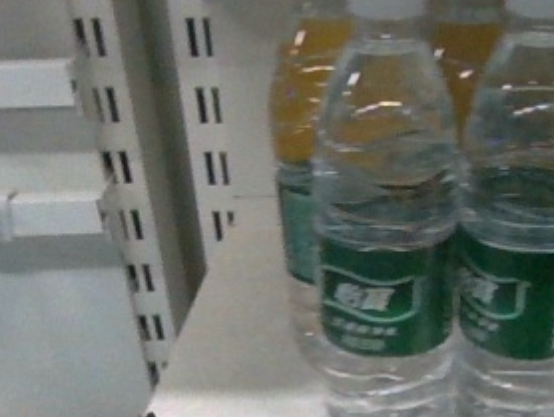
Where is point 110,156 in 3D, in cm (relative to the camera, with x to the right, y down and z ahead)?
(-11.9, -3.7, 62.6)

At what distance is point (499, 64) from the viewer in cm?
31.6

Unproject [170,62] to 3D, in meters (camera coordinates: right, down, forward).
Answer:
(-0.074, -0.104, 0.614)

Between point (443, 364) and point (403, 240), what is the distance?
0.234ft

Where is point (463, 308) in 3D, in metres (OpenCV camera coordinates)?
(0.083, 0.044, 0.352)

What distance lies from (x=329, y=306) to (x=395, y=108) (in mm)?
95

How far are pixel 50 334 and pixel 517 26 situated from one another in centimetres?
49.8

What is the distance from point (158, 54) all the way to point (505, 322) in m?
0.369

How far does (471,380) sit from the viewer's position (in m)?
0.363

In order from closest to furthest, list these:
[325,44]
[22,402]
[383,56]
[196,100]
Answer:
1. [383,56]
2. [325,44]
3. [196,100]
4. [22,402]

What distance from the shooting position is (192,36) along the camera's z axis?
0.573 m

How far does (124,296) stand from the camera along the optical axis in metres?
0.669

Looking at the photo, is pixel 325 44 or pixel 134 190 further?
pixel 134 190

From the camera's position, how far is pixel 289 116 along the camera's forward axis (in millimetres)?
388

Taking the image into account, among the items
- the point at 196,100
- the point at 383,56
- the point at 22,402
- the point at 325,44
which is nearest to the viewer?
the point at 383,56

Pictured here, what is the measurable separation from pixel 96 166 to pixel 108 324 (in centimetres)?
14.0

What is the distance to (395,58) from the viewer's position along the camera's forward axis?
316 millimetres

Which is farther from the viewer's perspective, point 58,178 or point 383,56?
point 58,178

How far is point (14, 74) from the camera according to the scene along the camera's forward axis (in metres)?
0.567

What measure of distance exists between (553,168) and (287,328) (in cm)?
22.7

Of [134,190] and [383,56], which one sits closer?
[383,56]

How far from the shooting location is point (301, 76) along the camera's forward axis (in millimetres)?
381

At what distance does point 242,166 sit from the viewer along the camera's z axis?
1.992ft
